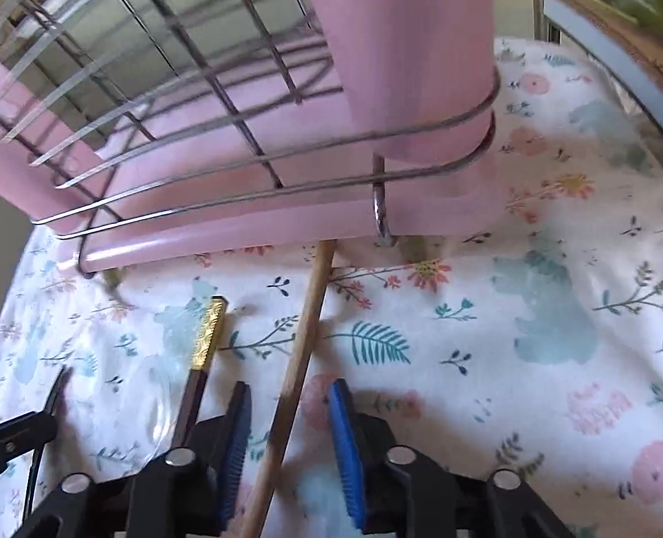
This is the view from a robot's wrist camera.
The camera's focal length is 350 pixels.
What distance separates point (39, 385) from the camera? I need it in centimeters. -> ~17.2 centimeters
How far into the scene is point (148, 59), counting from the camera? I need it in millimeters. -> ~758 millimeters
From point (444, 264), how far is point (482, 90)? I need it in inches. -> ~2.9 inches
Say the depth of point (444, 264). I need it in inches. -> ~5.7 inches
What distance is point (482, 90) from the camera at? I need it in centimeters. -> ~9.4 centimeters
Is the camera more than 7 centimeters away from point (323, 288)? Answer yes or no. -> yes
